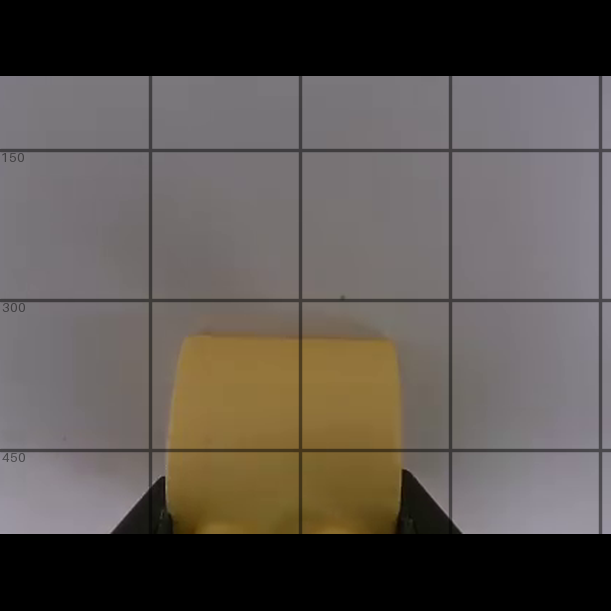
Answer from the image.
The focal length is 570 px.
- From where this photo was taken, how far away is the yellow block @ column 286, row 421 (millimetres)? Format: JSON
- {"estimate_mm": 78}
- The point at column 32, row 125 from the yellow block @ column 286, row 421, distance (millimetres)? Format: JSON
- {"estimate_mm": 51}
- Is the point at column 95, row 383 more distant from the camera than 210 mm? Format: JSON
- {"estimate": false}
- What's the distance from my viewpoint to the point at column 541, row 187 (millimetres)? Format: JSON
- {"estimate_mm": 74}
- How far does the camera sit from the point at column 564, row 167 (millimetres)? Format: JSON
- {"estimate_mm": 73}
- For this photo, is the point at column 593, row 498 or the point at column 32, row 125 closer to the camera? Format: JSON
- {"estimate": "point at column 32, row 125"}
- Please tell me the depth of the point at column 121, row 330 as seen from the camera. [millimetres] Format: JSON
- {"estimate_mm": 85}
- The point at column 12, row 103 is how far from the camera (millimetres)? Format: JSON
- {"estimate_mm": 68}
